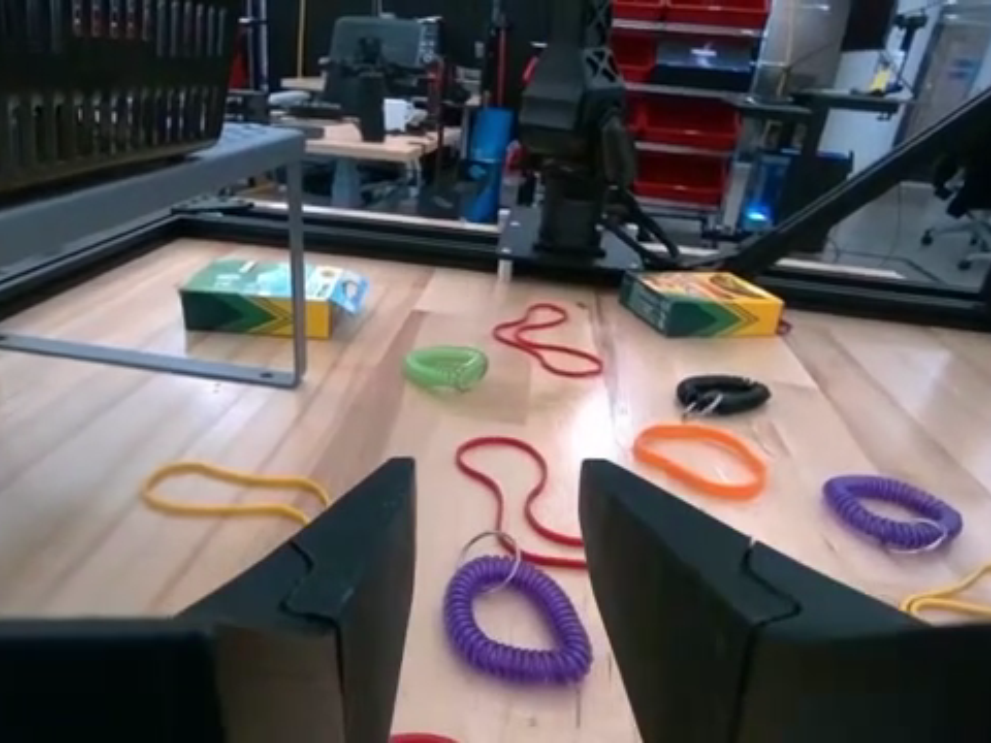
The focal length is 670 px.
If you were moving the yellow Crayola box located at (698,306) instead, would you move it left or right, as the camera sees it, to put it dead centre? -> left
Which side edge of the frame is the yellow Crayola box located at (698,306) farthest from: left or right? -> left
